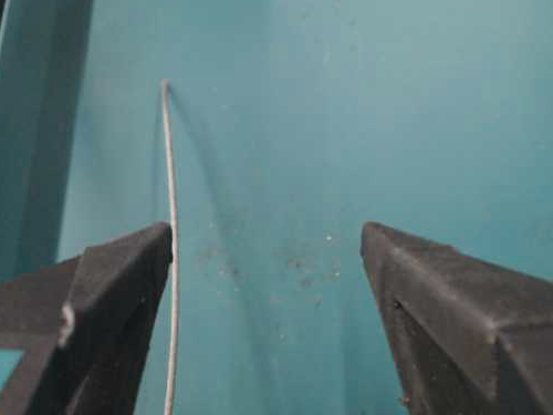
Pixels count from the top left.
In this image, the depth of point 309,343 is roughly 9.5 in.
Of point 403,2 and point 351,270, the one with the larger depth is point 403,2.
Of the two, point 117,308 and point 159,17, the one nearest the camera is point 117,308.
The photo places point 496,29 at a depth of 11.7 in.
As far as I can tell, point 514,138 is 10.9 in from the camera.
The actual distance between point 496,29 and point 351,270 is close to 4.8 in.
